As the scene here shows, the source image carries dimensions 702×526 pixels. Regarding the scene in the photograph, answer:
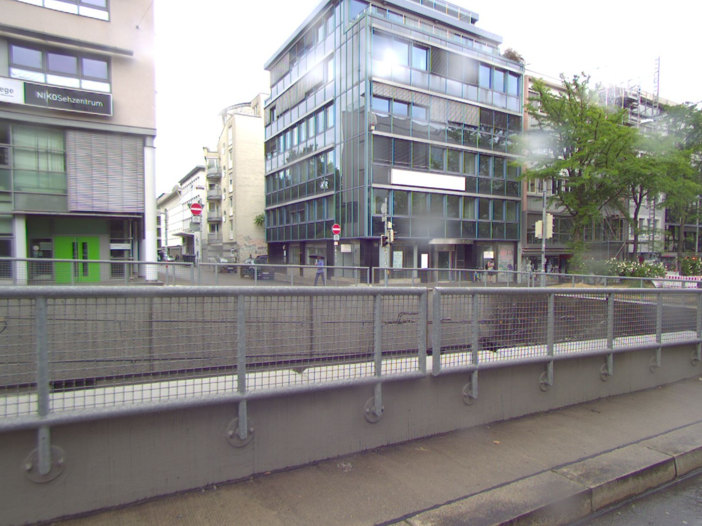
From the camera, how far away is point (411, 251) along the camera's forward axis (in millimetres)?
30673

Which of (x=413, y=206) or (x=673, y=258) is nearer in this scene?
(x=413, y=206)

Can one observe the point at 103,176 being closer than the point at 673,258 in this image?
Yes

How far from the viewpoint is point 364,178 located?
89.0 ft

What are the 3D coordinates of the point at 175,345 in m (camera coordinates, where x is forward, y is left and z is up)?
(10.04, 3.99, -1.79)

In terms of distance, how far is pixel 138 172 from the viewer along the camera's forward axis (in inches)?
808

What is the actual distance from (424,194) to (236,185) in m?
29.7

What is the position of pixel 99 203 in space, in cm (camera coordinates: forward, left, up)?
(1979, 1125, 255)

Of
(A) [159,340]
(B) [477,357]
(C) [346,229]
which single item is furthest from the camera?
(C) [346,229]

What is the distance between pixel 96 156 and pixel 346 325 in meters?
14.7

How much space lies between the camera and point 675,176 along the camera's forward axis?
3240 centimetres

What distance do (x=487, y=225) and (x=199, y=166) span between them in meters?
52.0

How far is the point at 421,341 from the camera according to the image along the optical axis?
1387 centimetres

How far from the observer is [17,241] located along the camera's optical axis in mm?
18330

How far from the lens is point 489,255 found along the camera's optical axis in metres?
33.2

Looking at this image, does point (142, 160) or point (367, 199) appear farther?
point (367, 199)

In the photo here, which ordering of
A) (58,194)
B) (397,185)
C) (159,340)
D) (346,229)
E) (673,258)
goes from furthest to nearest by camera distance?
1. (673,258)
2. (397,185)
3. (346,229)
4. (58,194)
5. (159,340)

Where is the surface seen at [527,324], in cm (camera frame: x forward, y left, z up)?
(402, -158, -53)

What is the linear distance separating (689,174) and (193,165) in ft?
210

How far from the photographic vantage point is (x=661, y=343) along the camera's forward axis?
5358 millimetres

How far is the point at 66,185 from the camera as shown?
19116 millimetres

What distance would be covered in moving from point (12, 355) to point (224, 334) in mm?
4114

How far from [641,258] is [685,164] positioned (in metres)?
7.48
